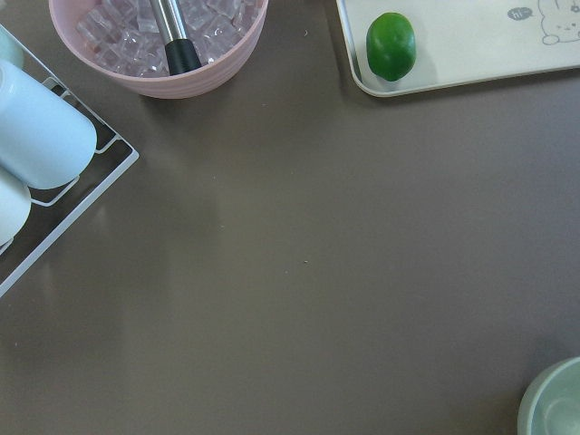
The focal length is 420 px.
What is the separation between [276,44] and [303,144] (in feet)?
0.395

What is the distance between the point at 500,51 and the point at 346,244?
0.902ft

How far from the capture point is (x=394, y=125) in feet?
1.450

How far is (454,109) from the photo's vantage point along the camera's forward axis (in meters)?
0.446

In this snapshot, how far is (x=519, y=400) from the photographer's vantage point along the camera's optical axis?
0.384 m

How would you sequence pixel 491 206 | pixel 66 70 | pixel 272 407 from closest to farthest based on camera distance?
pixel 272 407 → pixel 491 206 → pixel 66 70

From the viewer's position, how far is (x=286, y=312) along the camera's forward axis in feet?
1.319

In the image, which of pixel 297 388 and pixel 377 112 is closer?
pixel 297 388

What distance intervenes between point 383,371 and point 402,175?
19.2 centimetres

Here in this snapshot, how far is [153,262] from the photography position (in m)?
0.413

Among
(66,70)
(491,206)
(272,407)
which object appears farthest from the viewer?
(66,70)

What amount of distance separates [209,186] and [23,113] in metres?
0.179

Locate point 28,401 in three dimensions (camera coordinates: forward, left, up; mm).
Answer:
(386, 242, -168)

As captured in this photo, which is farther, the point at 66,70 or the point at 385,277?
the point at 66,70

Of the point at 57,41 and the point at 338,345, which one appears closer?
the point at 338,345

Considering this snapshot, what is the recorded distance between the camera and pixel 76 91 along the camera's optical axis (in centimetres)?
45.3

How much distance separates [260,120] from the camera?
44.5 cm

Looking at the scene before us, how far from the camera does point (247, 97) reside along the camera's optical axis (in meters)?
0.450

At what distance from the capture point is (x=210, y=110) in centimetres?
44.8

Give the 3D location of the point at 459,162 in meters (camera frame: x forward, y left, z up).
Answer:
(0.433, -0.174, 0.059)

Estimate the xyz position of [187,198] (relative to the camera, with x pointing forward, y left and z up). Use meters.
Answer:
(0.427, 0.105, 0.021)

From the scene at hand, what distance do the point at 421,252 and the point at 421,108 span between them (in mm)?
154

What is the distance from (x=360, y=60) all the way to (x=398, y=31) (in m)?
0.054
